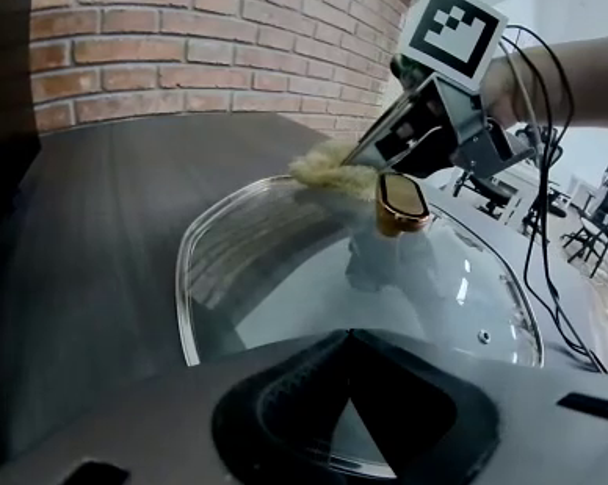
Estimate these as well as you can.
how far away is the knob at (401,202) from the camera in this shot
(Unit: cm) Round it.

Depth: 15 cm.

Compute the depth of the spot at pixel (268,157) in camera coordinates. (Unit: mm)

It's about 357 mm away.

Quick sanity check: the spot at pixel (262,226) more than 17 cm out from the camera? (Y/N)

Y.

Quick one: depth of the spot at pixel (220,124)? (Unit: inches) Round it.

It's roughly 18 in from the lens.

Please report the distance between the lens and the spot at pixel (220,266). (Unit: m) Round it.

Close to 0.18 m.

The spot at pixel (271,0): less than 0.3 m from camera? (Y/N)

N.

